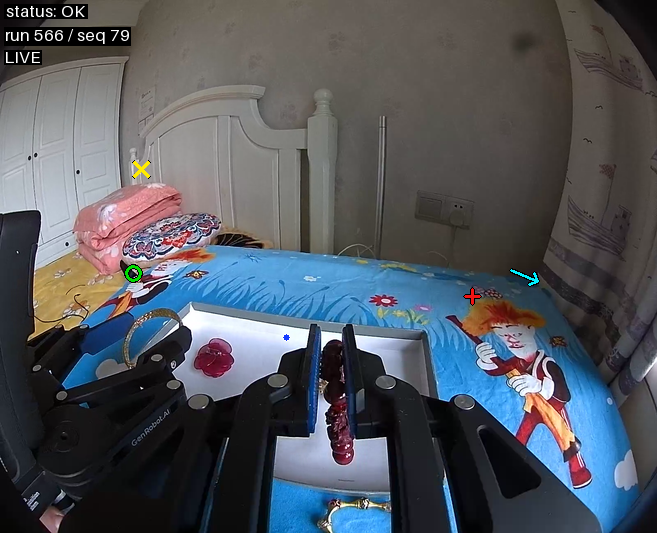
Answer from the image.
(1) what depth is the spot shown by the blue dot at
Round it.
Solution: about 0.28 m
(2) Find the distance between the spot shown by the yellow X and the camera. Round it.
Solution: about 1.24 m
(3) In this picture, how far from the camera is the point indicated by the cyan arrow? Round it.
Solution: about 0.44 m
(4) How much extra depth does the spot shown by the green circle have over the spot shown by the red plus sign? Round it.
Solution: about 0.25 m
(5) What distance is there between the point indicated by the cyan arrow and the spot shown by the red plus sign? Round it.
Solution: about 0.24 m
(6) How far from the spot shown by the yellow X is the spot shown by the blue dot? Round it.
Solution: about 1.72 m
